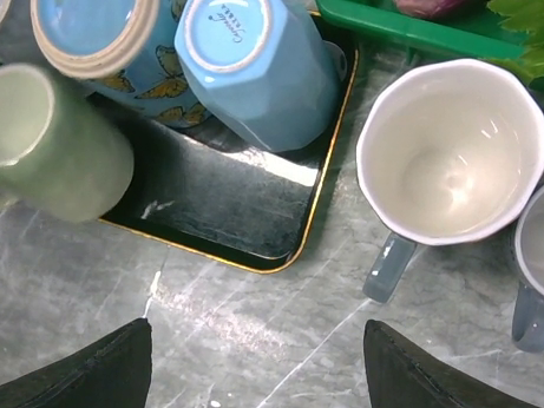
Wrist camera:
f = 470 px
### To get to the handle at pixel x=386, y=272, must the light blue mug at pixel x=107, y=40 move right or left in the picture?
Right

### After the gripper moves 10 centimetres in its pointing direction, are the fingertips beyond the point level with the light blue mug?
No

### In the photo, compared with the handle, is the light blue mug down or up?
Up

